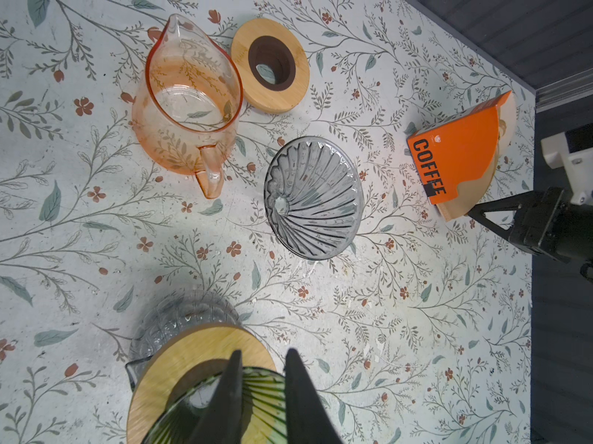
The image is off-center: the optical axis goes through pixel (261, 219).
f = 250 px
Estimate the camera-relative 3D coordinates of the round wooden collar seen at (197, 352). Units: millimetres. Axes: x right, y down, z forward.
-44, 81, 165

